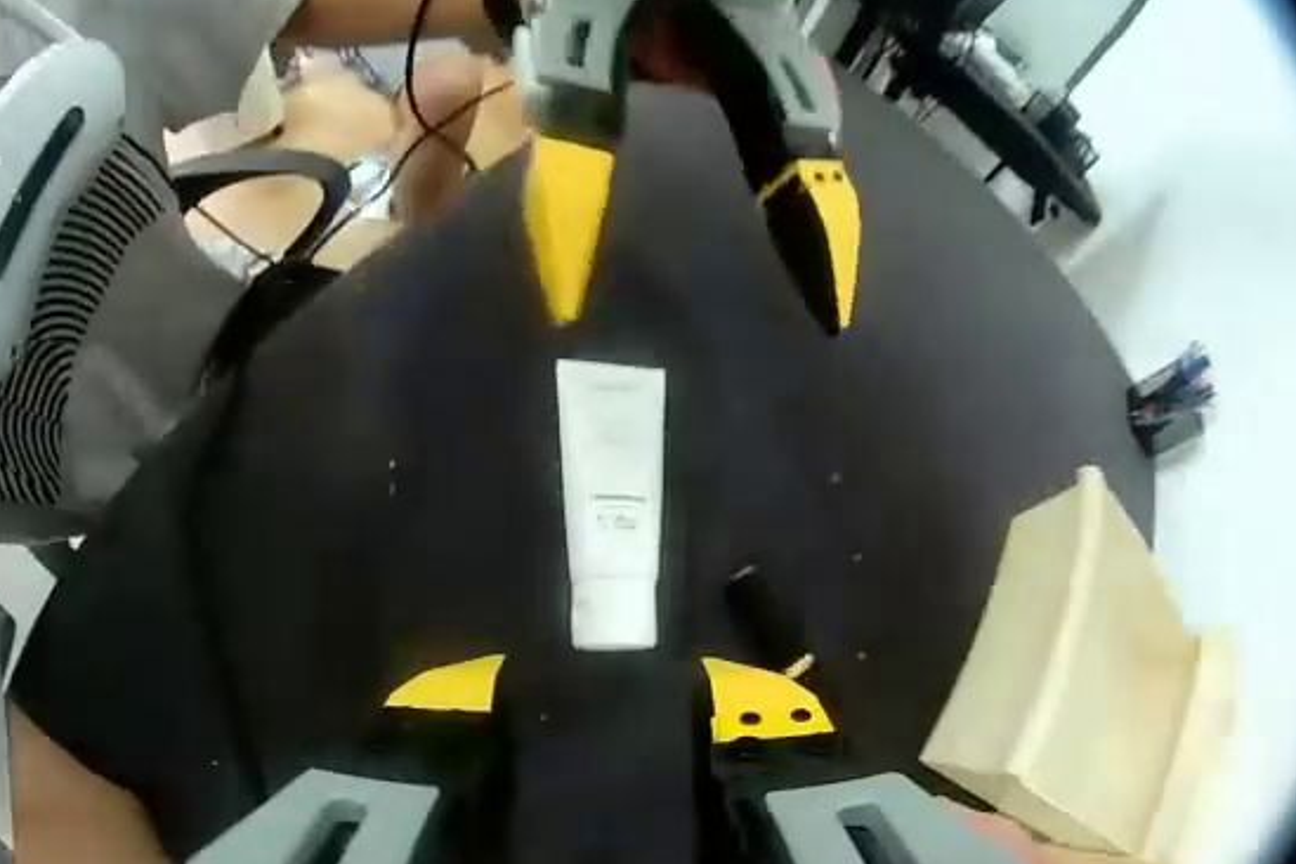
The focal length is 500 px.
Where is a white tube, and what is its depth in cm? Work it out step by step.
Position in the image: (607, 404)
Edges: (565, 506), (662, 506)
Size in the image = 662 - 565 = 97 px
True size ≈ 3.6 cm
Depth = focal length × true size / size in the image = 500 × 3.6 / 97 = 18.6 cm
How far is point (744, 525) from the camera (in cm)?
20.0
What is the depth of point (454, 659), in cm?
16.0
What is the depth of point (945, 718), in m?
0.134
